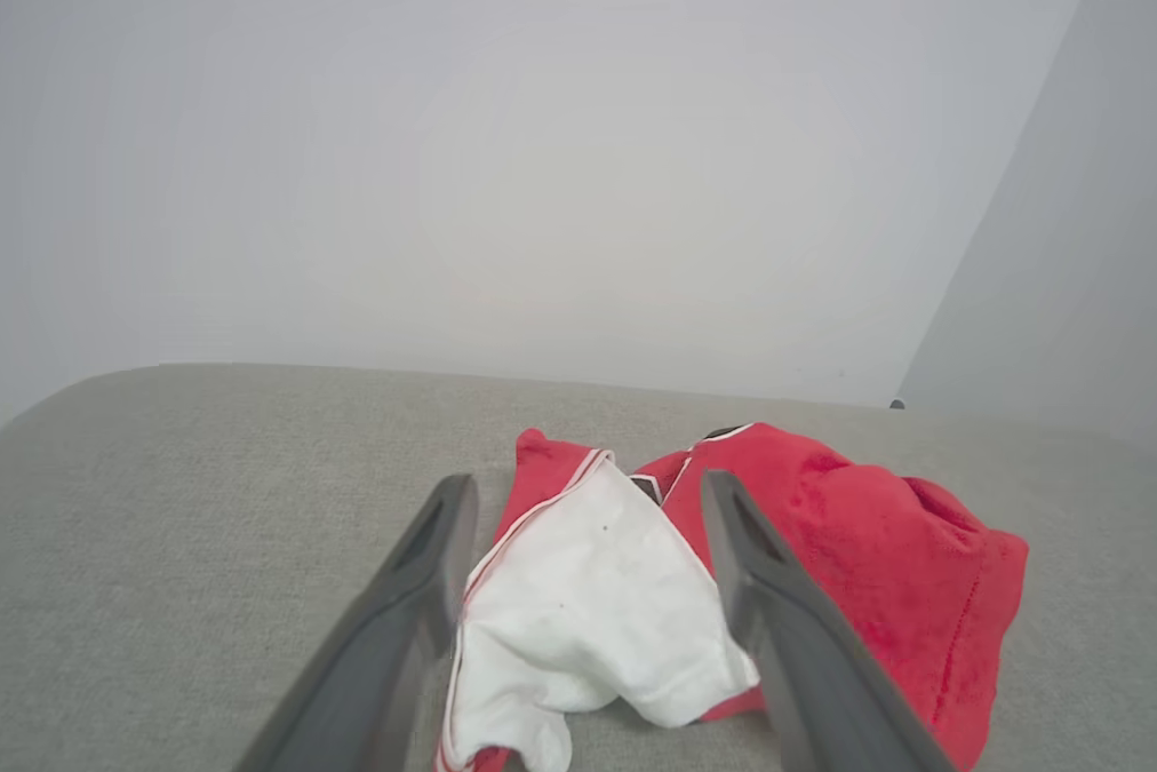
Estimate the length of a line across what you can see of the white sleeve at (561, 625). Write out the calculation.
Physical size ≈ 9.8 cm
Opposite edges: (449, 681), (697, 558)
Apparent size = sqrt((697 - 449)^2 + (681 - 558)^2) = 277 px
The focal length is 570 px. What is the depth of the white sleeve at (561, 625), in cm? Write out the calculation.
Distance = focal length * physical size / apparent size = 570 * 9.8 / 277 = 20.2 cm
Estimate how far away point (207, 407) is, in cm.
39.6
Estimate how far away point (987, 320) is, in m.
0.782
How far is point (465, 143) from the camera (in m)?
0.553
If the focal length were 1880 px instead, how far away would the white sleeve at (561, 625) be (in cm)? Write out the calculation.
Distance = focal length * physical size / apparent size = 1880 * 9.8 / 277 = 66.5 cm
